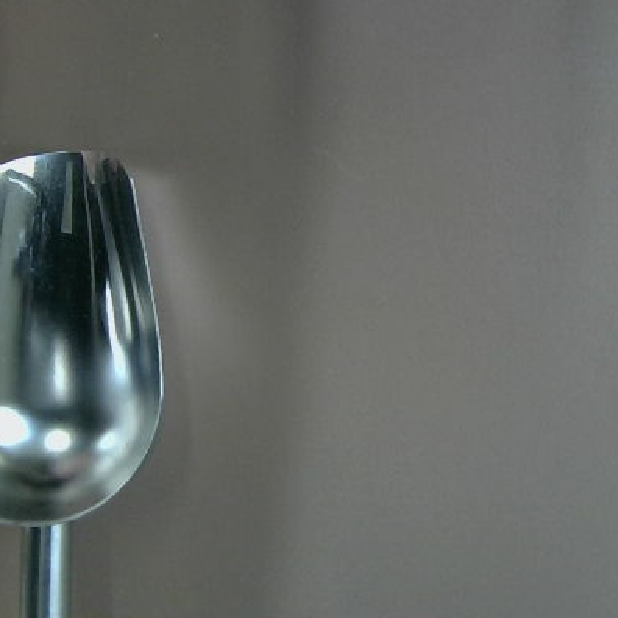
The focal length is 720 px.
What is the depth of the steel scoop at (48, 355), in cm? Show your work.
Physical span ~ 14.7 cm
Opposite edges: (14, 523), (90, 153)
Span in the image = sqrt((90 - 14)**2 + (523 - 153)**2) = 378 px
Distance = focal length * physical span / span in the image = 720 * 14.7 / 378 = 28.0 cm
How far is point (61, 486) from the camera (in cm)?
28.3
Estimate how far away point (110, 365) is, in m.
0.287
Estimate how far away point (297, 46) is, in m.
0.301
